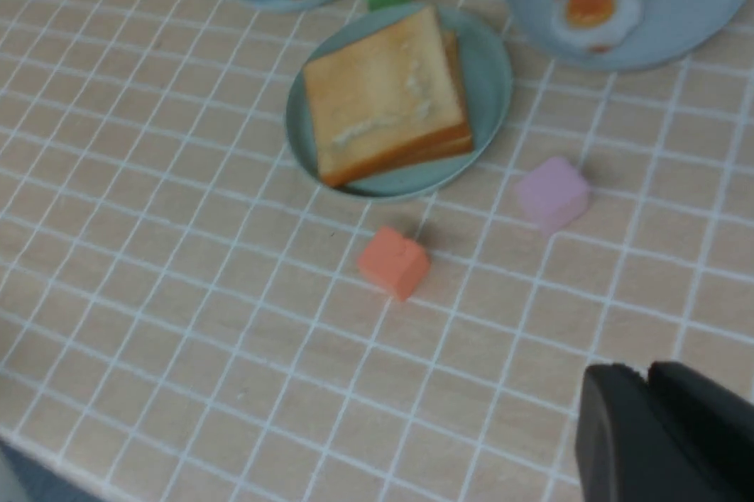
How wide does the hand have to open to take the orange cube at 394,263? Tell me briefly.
The orange cube at 394,263 is approximately 4.6 centimeters in width.
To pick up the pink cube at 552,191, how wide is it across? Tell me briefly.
The pink cube at 552,191 measures 4.4 centimeters across.
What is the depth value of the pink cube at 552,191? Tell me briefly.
The pink cube at 552,191 appears at a camera distance of 44.1 centimeters.
